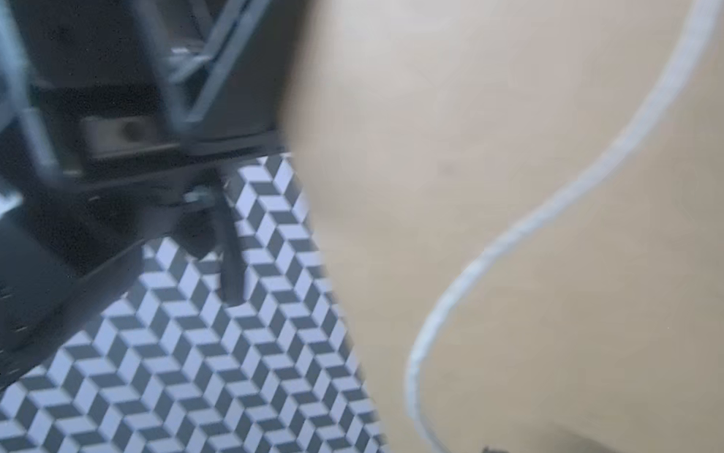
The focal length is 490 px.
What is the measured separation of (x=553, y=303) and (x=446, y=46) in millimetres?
52

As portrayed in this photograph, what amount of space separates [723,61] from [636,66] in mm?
11

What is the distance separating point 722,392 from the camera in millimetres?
74

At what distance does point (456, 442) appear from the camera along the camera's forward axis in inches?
5.42

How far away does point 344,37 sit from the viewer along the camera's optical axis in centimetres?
10.9

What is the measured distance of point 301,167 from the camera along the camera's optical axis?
0.14m

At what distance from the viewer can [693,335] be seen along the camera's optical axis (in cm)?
7.4

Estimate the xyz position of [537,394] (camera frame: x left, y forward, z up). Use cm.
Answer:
(-4.1, 10.9, -3.6)

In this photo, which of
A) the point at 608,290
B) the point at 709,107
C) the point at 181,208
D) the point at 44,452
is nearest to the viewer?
the point at 709,107

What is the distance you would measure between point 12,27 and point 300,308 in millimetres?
528

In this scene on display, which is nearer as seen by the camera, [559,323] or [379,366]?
[559,323]

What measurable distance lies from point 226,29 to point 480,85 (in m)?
0.07

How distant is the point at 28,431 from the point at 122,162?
1.858 feet

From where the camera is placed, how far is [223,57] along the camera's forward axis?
125mm

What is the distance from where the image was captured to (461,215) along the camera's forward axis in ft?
0.34

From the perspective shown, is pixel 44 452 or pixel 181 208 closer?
pixel 181 208

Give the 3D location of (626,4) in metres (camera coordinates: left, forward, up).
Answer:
(-0.038, 0.063, 0.030)

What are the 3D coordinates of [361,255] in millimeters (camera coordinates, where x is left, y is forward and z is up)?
(-1, 135, -7)

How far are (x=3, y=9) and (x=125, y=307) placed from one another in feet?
1.66

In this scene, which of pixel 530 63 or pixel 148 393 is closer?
pixel 530 63

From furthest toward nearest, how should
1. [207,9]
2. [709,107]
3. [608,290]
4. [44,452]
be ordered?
[44,452]
[207,9]
[608,290]
[709,107]

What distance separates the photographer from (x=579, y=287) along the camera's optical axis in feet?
0.29

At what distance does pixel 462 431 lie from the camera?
5.26 inches
